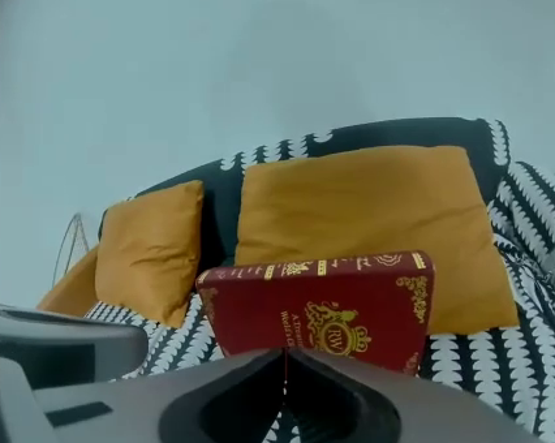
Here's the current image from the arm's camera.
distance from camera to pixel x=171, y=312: 38.6 centimeters.
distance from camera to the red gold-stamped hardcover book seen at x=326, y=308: 16.8 centimeters.
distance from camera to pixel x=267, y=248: 32.0 centimeters.
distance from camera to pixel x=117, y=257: 44.5 centimeters.
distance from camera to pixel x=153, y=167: 63.2 centimeters.
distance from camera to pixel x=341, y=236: 28.2 centimeters.
